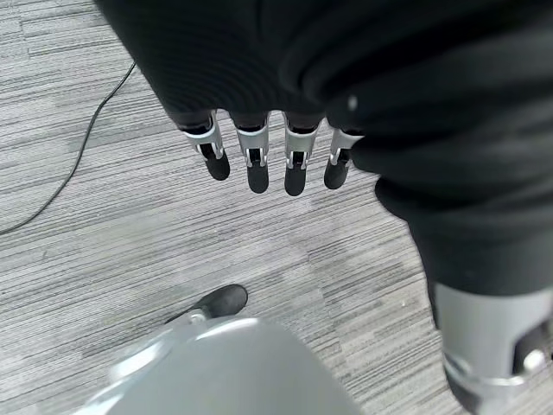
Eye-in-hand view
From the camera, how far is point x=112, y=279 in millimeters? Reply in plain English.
Roughly 544 mm from the viewpoint.
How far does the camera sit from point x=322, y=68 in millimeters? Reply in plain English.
I'd estimate 60 mm.
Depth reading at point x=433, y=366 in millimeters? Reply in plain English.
It's roughly 667 mm from the lens.
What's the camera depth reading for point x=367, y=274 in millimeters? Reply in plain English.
That's 669 mm.
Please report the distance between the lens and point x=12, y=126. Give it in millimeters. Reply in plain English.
I'd estimate 572 mm.
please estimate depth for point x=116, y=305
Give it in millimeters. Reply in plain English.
I'd estimate 536 mm.
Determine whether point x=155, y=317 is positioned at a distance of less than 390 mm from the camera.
No.
